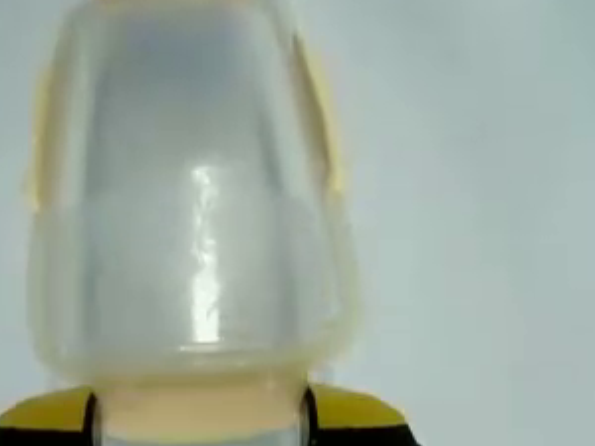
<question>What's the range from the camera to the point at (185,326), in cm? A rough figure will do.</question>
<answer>Approximately 16 cm</answer>
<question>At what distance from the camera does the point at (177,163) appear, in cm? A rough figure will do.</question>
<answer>Approximately 18 cm</answer>
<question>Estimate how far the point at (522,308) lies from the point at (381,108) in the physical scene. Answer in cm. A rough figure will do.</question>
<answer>Approximately 17 cm</answer>
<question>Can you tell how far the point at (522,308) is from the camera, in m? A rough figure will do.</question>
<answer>Approximately 0.25 m</answer>
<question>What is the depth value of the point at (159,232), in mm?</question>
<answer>Approximately 171 mm</answer>
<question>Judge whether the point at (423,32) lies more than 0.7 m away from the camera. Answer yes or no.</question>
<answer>No</answer>
